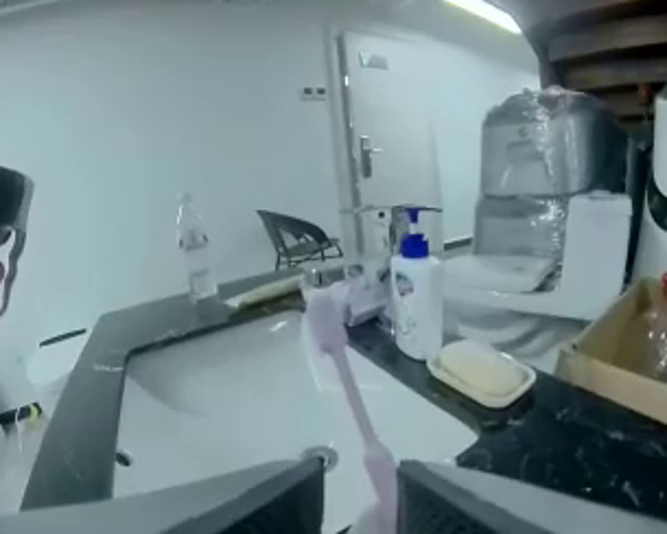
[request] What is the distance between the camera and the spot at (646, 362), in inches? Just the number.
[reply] 21.3
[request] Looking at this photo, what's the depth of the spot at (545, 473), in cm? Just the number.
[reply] 18.0
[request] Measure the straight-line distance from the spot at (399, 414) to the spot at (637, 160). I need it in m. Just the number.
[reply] 1.998
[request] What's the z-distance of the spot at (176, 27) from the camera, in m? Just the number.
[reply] 1.861
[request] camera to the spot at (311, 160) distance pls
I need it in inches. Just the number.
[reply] 98.7
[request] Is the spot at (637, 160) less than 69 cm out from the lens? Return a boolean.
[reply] false
